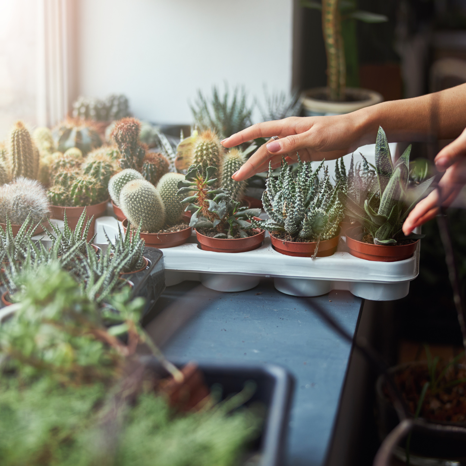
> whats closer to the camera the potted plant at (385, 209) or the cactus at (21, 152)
potted plant
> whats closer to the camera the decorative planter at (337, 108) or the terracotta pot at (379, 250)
terracotta pot
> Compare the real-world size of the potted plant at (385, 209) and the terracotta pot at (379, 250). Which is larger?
potted plant
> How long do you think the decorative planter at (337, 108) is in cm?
17.8
